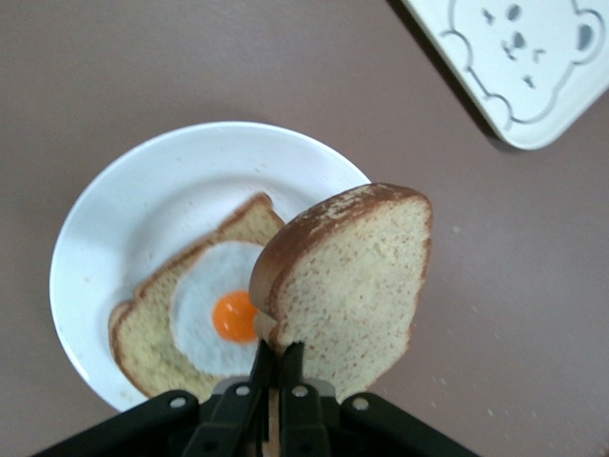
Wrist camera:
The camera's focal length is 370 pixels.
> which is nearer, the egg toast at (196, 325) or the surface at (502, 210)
The egg toast at (196, 325)
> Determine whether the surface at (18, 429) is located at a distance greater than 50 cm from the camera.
No
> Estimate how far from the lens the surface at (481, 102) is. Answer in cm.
26.3 cm
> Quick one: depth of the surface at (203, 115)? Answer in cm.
23.4 cm
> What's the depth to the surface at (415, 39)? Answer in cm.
24.7 cm
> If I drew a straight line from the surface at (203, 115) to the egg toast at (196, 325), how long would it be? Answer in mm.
136 mm
